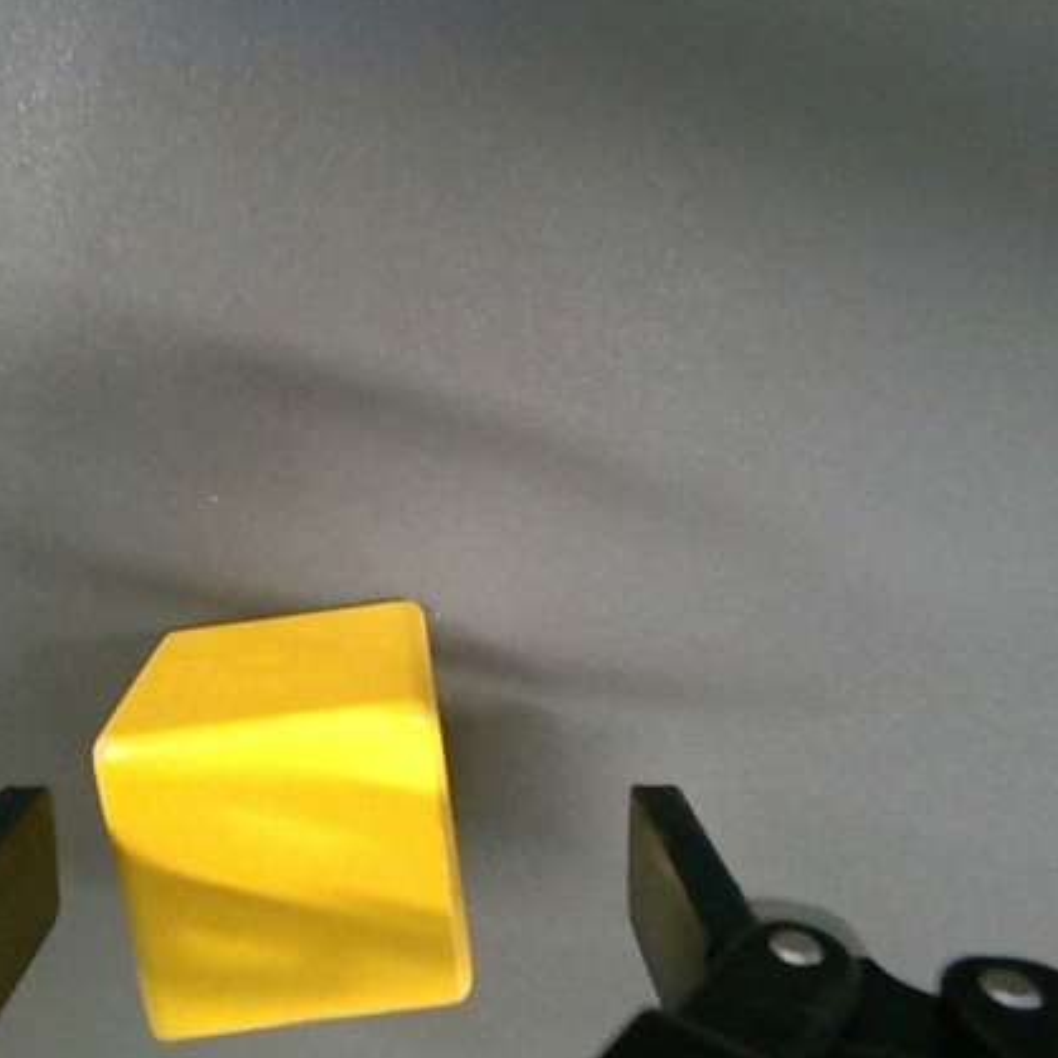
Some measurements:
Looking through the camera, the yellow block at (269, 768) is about 5.3 inches away.
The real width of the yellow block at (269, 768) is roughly 1.8 inches.
